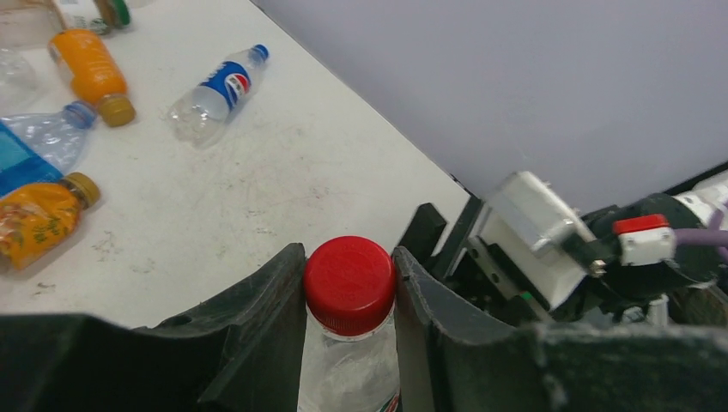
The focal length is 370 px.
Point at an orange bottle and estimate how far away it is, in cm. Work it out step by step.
Location: (76, 49)
Edge pixels: (73, 90), (116, 64)
Apparent size = sqrt((116 - 73)**2 + (90 - 64)**2) = 50 px
Real size ~ 6.1 cm
Depth = focal length * real size / apparent size = 370 * 6.1 / 50 = 45.1 cm
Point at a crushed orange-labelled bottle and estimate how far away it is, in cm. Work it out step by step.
Location: (41, 209)
Edge pixels: (21, 187), (58, 244)
Apparent size = sqrt((58 - 21)**2 + (244 - 187)**2) = 68 px
Real size ~ 6.4 cm
Depth = focal length * real size / apparent size = 370 * 6.4 / 68 = 34.8 cm
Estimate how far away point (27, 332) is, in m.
0.033
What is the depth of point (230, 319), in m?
0.075
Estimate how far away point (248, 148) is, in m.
0.575
